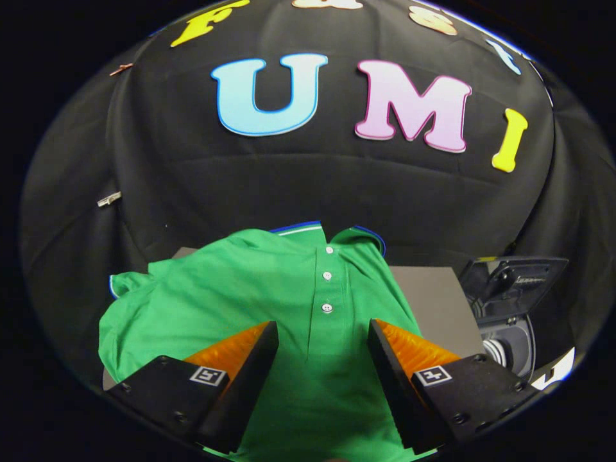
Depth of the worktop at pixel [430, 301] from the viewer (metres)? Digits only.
0.179
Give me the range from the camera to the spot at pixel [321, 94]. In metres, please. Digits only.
0.455
